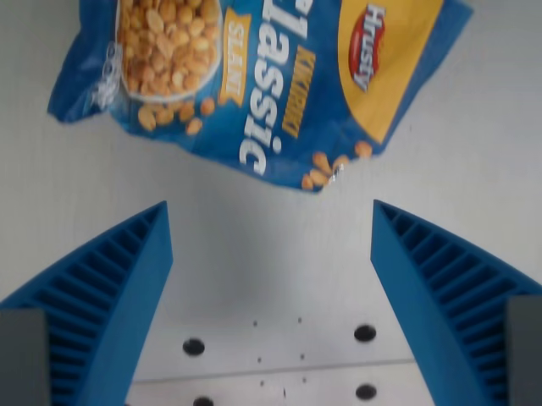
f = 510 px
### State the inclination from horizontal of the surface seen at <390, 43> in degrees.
18 deg

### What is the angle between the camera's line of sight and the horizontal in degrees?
67 deg

